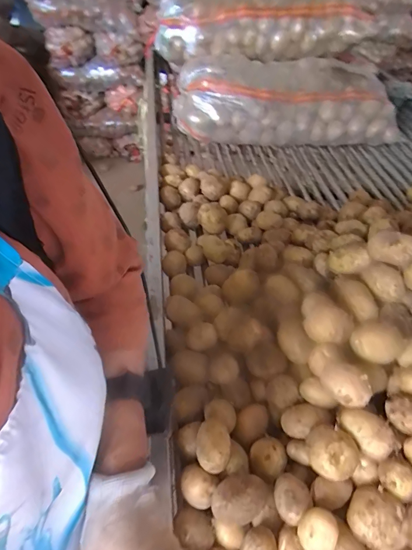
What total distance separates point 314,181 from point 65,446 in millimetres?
993

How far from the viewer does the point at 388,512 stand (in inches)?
15.05

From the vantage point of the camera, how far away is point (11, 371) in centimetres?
20.3

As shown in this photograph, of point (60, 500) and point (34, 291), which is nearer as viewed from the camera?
point (34, 291)

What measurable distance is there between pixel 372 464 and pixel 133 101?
2.79 meters

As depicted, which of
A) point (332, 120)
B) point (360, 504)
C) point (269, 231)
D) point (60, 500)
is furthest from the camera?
point (332, 120)

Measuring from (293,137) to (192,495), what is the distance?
97.8cm

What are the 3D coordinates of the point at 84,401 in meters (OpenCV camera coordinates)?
(-0.089, 0.093, 0.261)

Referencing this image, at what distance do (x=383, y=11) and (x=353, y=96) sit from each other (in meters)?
1.40

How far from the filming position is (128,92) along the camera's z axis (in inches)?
103.09

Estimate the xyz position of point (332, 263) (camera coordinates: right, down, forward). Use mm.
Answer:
(218, -21, 614)

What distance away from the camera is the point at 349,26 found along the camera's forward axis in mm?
1024

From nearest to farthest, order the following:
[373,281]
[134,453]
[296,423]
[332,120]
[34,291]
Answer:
[34,291]
[134,453]
[296,423]
[373,281]
[332,120]

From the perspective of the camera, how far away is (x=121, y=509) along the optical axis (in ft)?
0.90

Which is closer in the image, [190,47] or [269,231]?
[269,231]

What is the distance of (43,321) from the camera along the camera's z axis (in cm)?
23.3

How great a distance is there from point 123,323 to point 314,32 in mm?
1164

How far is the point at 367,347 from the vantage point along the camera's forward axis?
48.0 cm

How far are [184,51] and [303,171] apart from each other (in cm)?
55.8

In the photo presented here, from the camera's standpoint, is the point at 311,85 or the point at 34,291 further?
the point at 311,85

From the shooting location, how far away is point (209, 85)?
3.368 feet

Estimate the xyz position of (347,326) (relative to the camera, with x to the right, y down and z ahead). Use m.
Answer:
(0.196, 0.071, 0.491)

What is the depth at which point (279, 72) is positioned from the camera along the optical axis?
1187 millimetres
